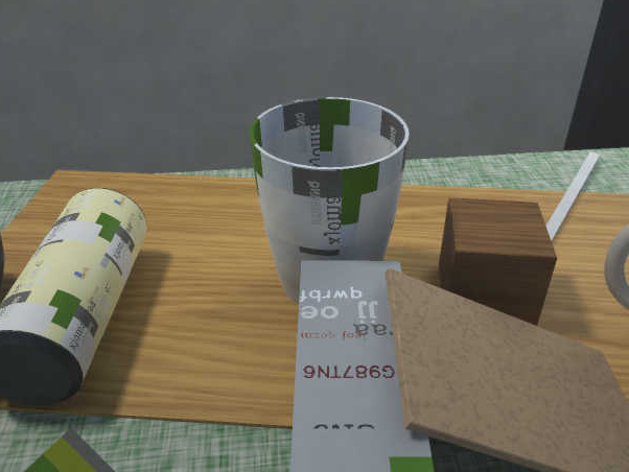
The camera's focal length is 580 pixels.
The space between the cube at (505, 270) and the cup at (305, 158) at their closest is 3 cm.
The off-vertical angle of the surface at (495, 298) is 0 deg.
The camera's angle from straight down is 53 deg.
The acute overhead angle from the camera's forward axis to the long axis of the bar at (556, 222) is 35 deg.
